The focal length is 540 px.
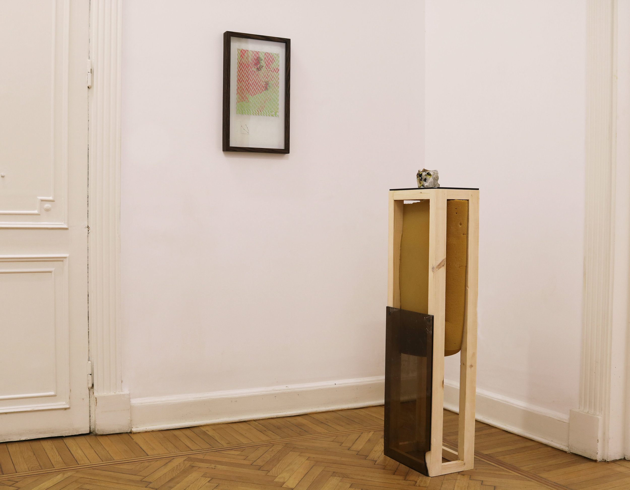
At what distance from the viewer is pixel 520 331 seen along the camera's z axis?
7.80ft

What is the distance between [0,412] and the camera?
218 cm

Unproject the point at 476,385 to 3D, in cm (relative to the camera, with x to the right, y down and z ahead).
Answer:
(73, 63, 244)

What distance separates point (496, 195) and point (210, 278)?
138 centimetres

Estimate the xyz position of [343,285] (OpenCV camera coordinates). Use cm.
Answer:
(14, 21, 273)

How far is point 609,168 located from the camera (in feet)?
6.70

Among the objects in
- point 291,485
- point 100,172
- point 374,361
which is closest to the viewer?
point 291,485

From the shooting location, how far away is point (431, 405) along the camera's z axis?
6.27 feet

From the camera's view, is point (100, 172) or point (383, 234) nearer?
point (100, 172)

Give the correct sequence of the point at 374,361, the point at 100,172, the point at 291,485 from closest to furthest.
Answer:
the point at 291,485 < the point at 100,172 < the point at 374,361

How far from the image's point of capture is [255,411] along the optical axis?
2.54 meters

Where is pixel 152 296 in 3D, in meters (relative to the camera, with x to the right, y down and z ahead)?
(-0.72, 0.23, 2.39)

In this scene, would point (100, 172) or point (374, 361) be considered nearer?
point (100, 172)

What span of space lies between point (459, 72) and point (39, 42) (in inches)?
75.4

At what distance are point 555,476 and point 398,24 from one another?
222 cm

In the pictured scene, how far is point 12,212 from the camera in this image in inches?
86.1

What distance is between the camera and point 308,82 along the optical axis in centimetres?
266

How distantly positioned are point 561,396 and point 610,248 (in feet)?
2.09

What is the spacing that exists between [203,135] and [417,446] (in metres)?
1.59

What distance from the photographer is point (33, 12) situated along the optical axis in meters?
2.20

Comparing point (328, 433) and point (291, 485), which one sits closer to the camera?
point (291, 485)

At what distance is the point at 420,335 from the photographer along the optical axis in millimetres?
1939

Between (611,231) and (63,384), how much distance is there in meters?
2.27
